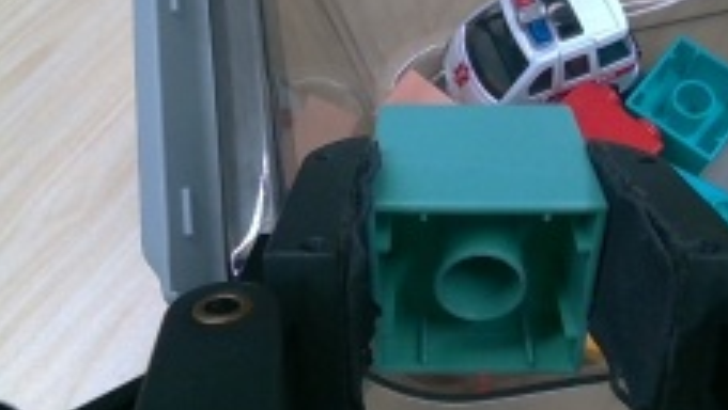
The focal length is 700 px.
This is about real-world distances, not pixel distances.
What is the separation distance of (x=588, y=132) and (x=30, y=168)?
0.209 metres

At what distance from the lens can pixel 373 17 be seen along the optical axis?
27.2 centimetres

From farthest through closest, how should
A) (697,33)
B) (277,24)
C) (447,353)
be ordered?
1. (697,33)
2. (277,24)
3. (447,353)

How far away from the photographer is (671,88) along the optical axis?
0.221 metres

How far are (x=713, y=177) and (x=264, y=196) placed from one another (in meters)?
0.176

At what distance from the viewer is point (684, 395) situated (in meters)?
0.075

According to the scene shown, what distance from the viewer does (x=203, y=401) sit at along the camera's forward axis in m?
0.060

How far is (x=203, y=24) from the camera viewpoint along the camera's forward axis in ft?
0.527

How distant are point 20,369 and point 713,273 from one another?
243 mm

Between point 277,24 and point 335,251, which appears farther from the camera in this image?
point 277,24

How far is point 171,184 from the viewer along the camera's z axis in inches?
5.51

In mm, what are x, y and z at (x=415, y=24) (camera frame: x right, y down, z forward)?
(20, -71, 267)

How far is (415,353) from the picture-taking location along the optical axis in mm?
96

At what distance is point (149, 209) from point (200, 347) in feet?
0.254

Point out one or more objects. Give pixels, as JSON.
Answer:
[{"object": "teal block", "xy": [479, 245]}]

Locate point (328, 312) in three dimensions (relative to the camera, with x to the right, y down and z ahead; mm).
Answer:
(-4, 11, 76)

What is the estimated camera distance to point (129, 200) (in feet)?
0.873

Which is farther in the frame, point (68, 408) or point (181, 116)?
point (68, 408)
